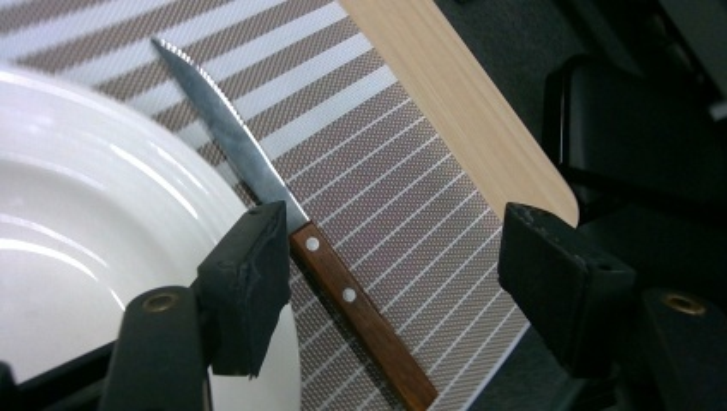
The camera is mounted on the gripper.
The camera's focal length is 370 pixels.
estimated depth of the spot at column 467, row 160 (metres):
0.25
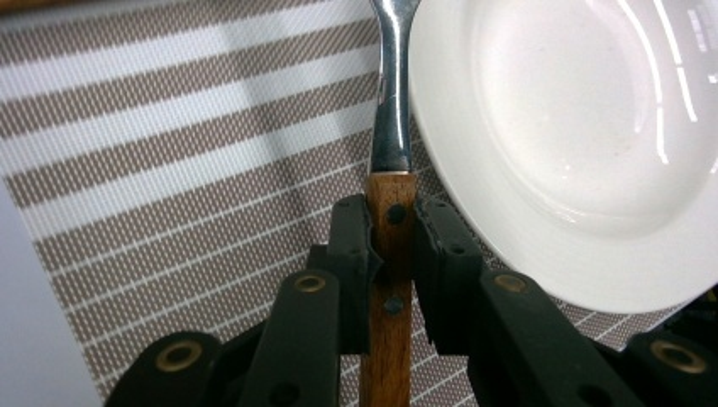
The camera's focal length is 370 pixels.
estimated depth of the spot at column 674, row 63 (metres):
0.19
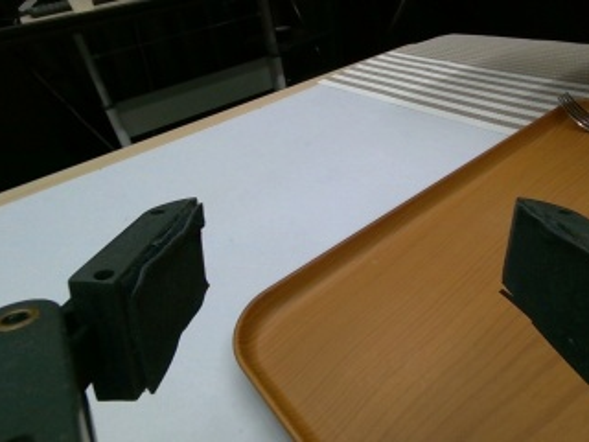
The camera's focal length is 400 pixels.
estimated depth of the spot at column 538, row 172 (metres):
0.28
